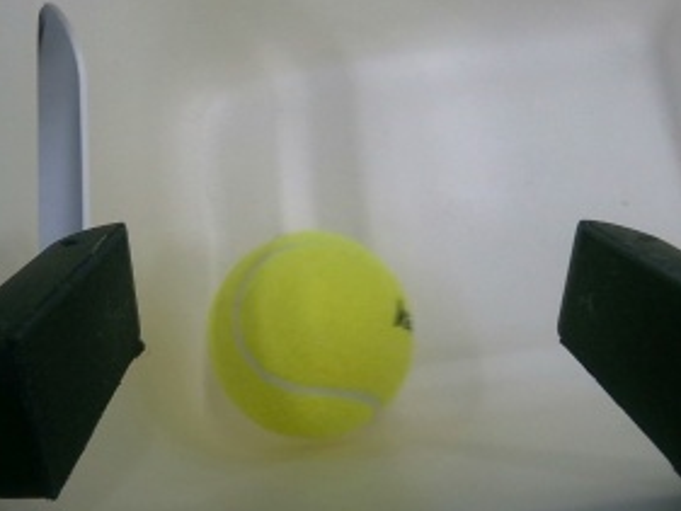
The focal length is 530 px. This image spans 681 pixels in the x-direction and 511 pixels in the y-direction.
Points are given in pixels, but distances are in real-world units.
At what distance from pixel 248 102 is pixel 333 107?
1.54 inches

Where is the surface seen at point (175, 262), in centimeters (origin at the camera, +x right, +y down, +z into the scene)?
(-6.7, 0.3, 21.1)

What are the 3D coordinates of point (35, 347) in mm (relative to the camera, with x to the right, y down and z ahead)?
(-40, 12, 66)

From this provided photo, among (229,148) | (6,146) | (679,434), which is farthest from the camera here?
(229,148)

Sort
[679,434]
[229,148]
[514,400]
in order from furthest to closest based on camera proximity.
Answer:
[229,148] → [514,400] → [679,434]

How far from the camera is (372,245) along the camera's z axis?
0.234 m

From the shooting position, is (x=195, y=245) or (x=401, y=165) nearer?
(x=195, y=245)

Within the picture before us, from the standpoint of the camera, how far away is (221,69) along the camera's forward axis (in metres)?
0.231

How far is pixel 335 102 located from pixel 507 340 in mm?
130

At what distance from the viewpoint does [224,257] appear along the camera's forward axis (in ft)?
0.747

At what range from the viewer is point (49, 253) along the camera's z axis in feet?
0.276

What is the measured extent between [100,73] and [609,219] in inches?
8.35

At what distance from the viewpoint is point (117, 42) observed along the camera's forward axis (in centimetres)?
17.5

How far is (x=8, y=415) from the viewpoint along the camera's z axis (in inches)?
2.54

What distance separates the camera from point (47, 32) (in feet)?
0.463

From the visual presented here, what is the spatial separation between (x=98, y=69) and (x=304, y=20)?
0.321ft

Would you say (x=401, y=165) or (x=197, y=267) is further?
(x=401, y=165)

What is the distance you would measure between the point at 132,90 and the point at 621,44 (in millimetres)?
220

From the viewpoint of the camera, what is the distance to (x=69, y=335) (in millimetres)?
74

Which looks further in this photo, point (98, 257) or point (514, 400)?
point (514, 400)

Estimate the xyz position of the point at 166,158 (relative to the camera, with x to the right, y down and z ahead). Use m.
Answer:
(-0.071, -0.040, 0.212)

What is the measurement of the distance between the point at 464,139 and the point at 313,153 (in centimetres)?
6.9

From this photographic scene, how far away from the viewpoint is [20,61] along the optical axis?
0.402 feet
